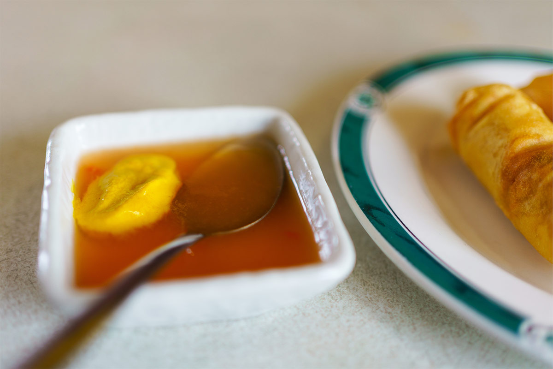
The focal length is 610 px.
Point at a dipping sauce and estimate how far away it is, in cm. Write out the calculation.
Position in the image: (208, 252)
Edges: (75, 227), (313, 236)
Span in pixels = sqrt((313 - 75)^2 + (236 - 227)^2) = 238 px
True span ≈ 6.9 cm
Distance from the camera = focal length * true span / span in pixels = 610 * 6.9 / 238 = 17.7 cm
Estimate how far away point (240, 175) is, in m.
0.205
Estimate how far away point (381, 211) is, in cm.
19.5
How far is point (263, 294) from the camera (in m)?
0.156
